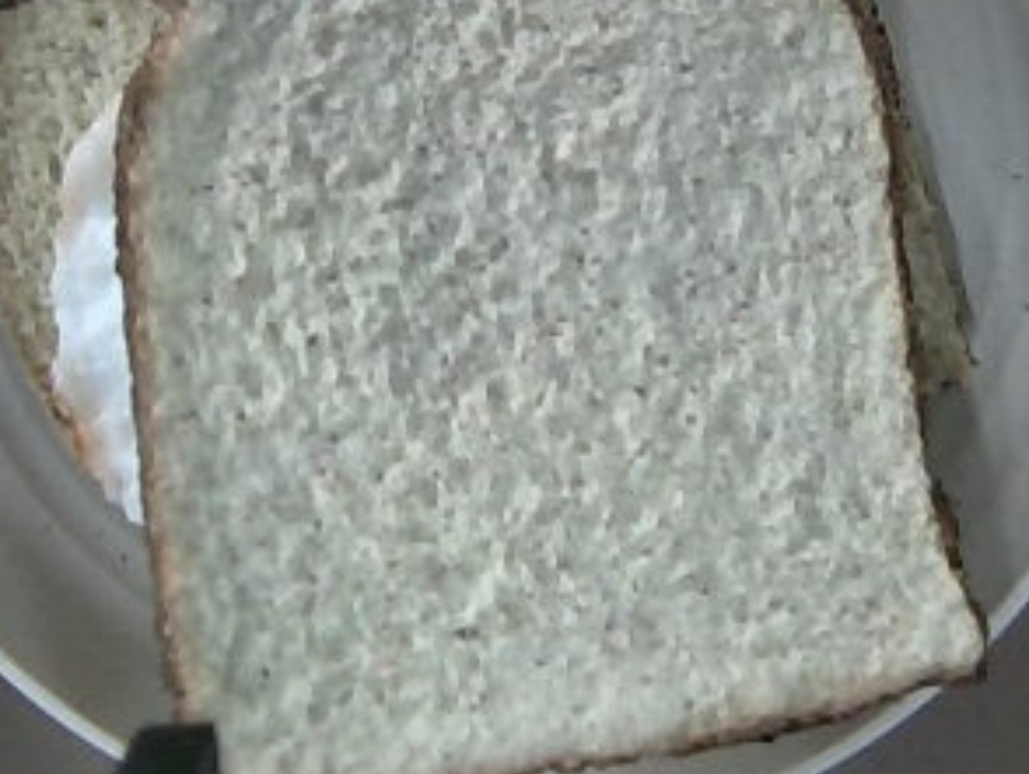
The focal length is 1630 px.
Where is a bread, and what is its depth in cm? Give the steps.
Location: (516, 313)
Edge pixels: (127, 322), (893, 197)
Size in pixels = √((893 - 127)² + (322 - 197)²) = 776 px
Actual size ≈ 10.2 cm
Distance = focal length · actual size / size in pixels = 1630 · 10.2 / 776 = 21.4 cm
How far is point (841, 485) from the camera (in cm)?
21.7
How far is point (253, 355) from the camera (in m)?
0.21
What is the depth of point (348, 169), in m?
0.21
